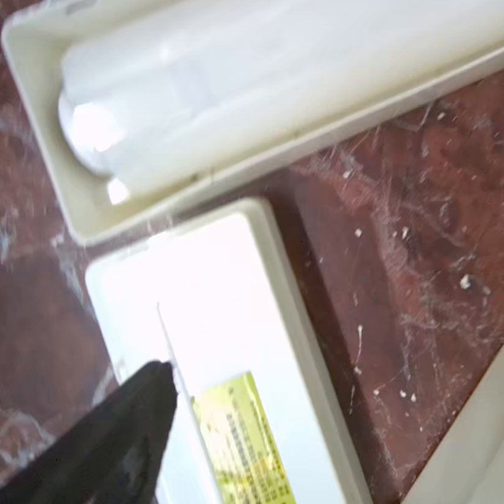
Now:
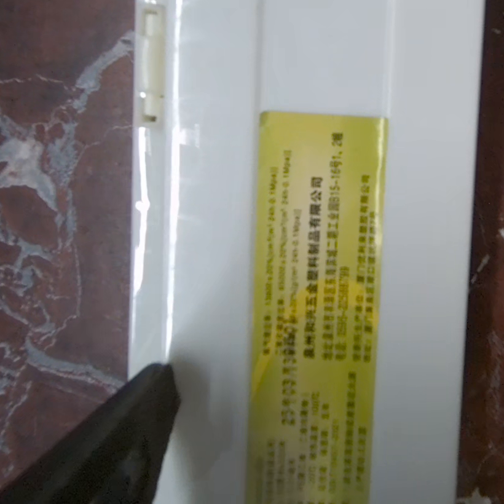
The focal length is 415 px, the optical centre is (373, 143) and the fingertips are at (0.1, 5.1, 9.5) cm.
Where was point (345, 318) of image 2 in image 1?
[269, 476]
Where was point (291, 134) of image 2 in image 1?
[208, 400]
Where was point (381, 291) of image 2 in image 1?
[282, 456]
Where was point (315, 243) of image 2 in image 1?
[240, 447]
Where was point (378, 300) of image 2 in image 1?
[280, 460]
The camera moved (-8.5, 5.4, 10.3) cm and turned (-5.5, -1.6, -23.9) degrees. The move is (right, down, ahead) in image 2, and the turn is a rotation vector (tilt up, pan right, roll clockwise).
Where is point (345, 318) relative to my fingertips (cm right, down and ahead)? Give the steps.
Same point in image 1: (269, 476)
Lens distortion: small, but non-square pixels can throw off triangulation
Estimated depth ≈ 9.8 cm
Right of the camera ≈ -0.7 cm
Down from the camera ≈ 3.8 cm
From the fingertips = (right, down, depth) − fingertips = (-0.7, 3.8, 9.8) − (0.1, 5.1, 9.5) = (-0.8, -1.3, 0.3) cm
Would closing now pinch that exact spot? maybe
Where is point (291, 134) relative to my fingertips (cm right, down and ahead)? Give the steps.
Same point in image 1: (208, 400)
Lens distortion: small, but non-square pixels can throw off triangulation
Estimated depth ≈ 9.6 cm
Right of the camera = (x − centre x) × depth / focal length = (291 − 373) × 9.6 / 415 = -1.9 cm
Down from the camera = (y − centre y) × depth / focal length = (134 − 143) × 9.6 / 415 = -0.2 cm
From the fingertips = (right, down, depth) − fingertips = (-1.9, -0.2, 9.6) − (0.1, 5.1, 9.5) = (-2.0, -5.3, 0.1) cm
Would closing now pinch that exact spot? no
